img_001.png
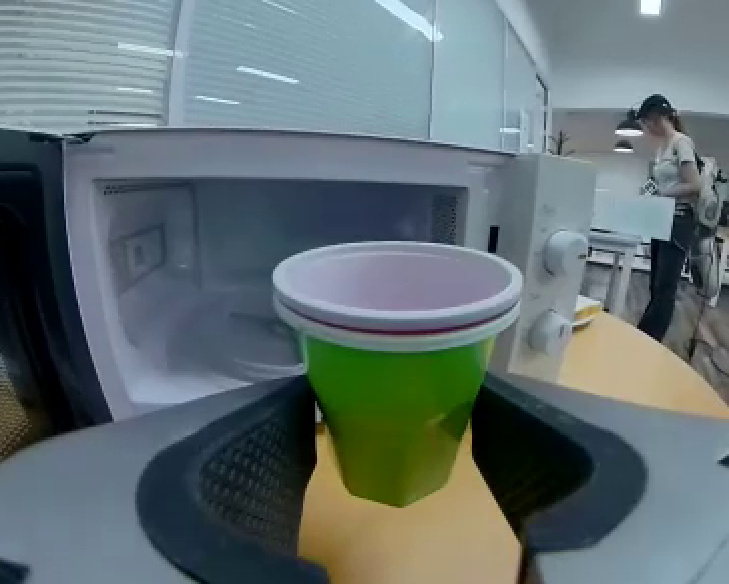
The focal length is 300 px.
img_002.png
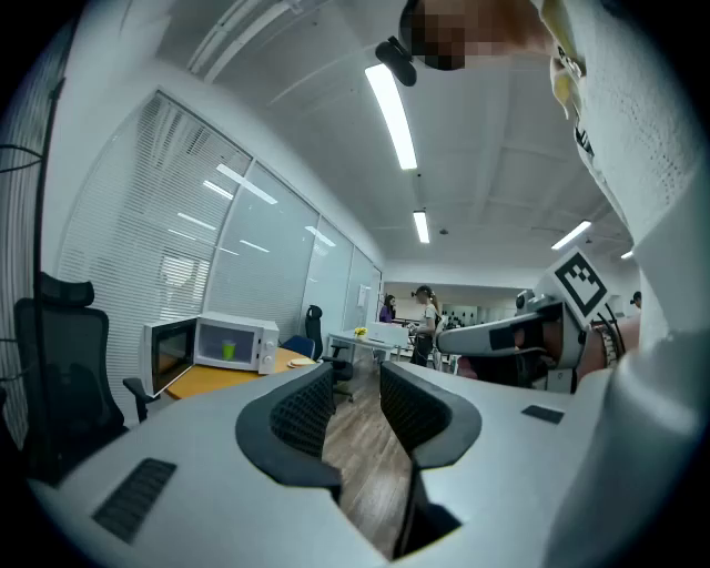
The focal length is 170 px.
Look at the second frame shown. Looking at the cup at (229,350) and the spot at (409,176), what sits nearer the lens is the cup at (229,350).
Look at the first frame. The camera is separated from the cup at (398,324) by 6.7 centimeters.
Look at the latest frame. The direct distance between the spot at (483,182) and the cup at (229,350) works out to 451.8 centimeters.
